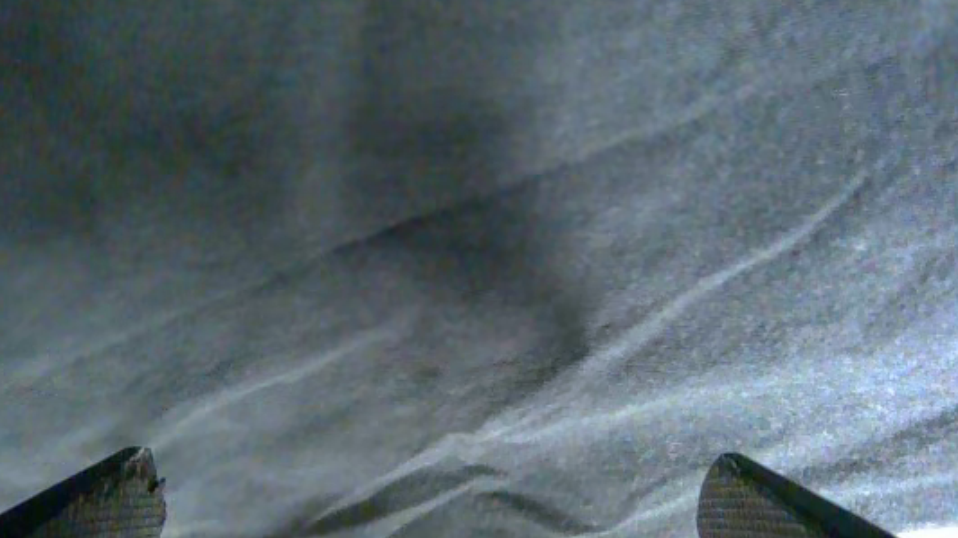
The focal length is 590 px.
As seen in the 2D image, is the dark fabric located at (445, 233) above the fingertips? Yes.
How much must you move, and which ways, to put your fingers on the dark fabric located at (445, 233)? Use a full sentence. Using the gripper's own axes, the move from the fingertips to the dark fabric located at (445, 233) is 0.3 cm to the right, 2.6 cm up and 4.3 cm forward.
